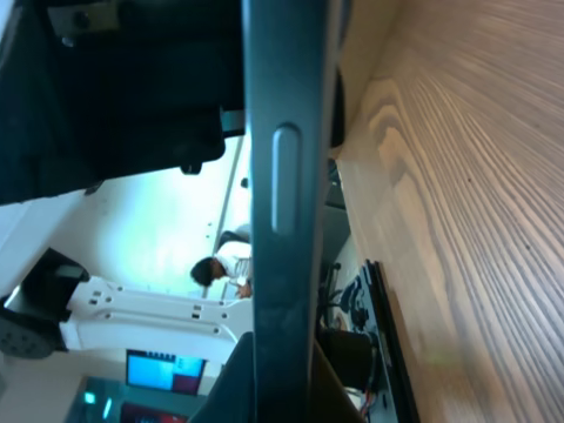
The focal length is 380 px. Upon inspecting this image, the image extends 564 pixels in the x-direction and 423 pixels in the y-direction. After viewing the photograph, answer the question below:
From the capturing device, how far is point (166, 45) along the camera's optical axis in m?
0.136

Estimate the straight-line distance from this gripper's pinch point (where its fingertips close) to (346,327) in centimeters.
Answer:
45.2

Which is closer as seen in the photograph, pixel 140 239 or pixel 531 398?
pixel 531 398

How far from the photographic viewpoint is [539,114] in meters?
0.308

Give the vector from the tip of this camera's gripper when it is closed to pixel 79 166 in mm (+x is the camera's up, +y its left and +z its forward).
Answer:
(51, 72, 40)

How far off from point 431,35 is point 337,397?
0.596 metres

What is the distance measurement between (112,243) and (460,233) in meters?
3.297

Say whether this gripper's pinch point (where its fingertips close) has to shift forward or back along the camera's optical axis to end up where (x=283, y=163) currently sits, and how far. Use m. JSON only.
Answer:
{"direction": "back", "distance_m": 0.044}

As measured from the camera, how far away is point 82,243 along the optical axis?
3.241 m

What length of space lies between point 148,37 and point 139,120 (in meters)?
0.030

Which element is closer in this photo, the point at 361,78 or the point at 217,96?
the point at 217,96

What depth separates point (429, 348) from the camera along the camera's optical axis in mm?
386

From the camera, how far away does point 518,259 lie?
29.7 centimetres

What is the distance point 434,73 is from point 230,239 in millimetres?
2792

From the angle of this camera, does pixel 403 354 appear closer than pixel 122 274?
Yes

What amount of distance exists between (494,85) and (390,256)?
0.244m

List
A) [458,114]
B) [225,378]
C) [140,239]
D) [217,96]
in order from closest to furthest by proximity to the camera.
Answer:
[225,378], [217,96], [458,114], [140,239]

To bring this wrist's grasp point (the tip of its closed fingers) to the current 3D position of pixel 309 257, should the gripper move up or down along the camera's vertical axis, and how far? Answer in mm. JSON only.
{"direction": "up", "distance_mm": 28}

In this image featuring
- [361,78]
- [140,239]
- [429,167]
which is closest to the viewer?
[429,167]

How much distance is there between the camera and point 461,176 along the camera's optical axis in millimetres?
396

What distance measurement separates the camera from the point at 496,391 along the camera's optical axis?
0.290 meters

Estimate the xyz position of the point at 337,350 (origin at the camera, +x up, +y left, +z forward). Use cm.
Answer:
(-15.5, -6.2, 42.2)

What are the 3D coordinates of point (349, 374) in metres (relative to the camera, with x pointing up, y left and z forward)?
(-0.179, -0.074, 0.417)

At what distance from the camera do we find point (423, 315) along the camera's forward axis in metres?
0.408

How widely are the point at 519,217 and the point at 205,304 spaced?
1.007 feet

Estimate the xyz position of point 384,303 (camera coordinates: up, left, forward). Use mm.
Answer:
(-118, -131, 486)

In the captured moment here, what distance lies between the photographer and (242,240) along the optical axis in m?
3.184
